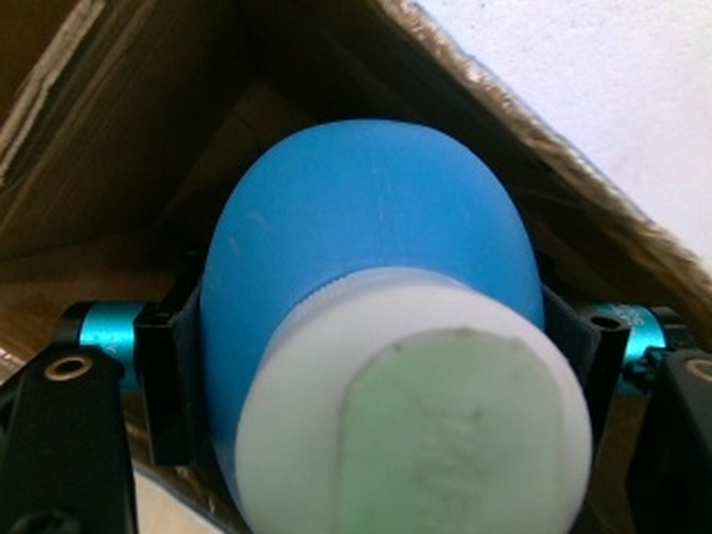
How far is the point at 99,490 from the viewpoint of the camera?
50 millimetres

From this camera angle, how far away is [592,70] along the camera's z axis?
25.0 centimetres

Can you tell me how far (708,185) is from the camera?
264 mm

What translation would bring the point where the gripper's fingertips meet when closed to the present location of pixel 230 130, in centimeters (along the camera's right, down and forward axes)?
(-6.3, -7.6, 12.4)

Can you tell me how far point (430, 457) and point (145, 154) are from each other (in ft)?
0.47

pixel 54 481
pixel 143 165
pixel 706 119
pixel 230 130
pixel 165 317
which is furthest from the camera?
pixel 706 119

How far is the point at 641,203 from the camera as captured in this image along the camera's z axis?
0.26 meters

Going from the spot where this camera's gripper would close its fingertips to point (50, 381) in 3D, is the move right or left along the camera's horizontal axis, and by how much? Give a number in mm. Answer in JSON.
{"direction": "left", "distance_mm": 43}

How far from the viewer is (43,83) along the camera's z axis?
0.265 ft

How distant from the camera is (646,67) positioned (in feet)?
0.83

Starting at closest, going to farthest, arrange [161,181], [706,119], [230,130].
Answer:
[161,181] < [230,130] < [706,119]

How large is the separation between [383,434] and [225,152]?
0.21 meters

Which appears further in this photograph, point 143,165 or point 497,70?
point 497,70

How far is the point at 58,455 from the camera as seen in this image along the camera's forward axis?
0.174 ft

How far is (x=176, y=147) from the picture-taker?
0.626 ft

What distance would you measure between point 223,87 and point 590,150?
185mm

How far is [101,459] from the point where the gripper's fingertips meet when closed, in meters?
0.07

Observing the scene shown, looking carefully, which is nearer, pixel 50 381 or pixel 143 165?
pixel 50 381

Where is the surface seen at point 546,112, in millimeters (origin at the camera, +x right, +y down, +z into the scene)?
(95, -78, 252)

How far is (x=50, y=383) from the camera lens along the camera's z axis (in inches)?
2.49

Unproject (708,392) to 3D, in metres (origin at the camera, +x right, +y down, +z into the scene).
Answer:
(0.048, 0.017, 0.070)

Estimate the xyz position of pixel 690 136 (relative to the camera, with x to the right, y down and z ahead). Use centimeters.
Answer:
(17.0, -6.7, 26.0)

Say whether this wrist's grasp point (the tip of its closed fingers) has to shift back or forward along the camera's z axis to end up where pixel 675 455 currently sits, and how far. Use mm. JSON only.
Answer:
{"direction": "back", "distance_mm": 46}

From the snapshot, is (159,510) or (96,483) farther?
(159,510)

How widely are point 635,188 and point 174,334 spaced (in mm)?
259

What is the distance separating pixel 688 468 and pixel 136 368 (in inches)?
3.13
